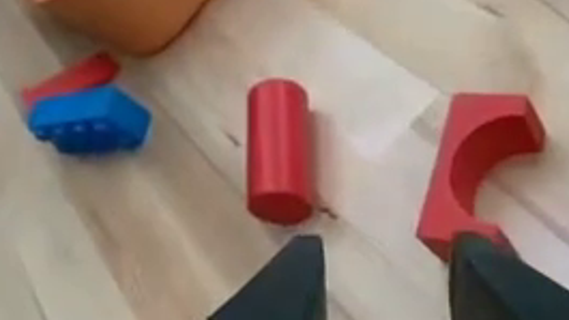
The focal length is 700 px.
Can you tell whether the red cylinder block located at (x=282, y=198) is broader than 0.01 m? True or false? true
Next: overall length of the red cylinder block located at (x=282, y=198). 0.066 m
